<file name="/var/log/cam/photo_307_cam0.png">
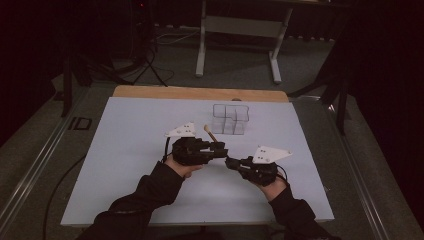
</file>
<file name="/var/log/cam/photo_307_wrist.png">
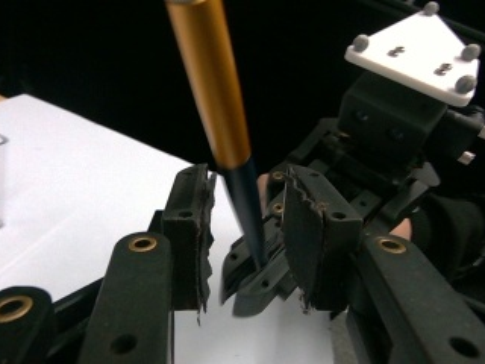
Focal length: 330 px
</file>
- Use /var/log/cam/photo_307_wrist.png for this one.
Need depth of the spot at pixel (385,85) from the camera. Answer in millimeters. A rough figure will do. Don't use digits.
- One hundred seventy-six millimetres.
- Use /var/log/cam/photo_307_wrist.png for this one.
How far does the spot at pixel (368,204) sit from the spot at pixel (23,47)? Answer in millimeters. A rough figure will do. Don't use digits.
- One thousand ninety-eight millimetres.
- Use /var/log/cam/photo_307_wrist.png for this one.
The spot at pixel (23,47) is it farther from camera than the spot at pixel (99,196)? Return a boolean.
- True
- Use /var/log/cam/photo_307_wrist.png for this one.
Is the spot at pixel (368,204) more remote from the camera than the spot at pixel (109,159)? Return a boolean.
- False
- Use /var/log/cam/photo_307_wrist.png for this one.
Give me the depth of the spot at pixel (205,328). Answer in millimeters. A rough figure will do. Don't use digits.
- Two hundred seventy-four millimetres.
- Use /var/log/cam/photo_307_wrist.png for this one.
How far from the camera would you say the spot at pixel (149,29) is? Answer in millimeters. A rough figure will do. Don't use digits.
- Six hundred ninety-seven millimetres.
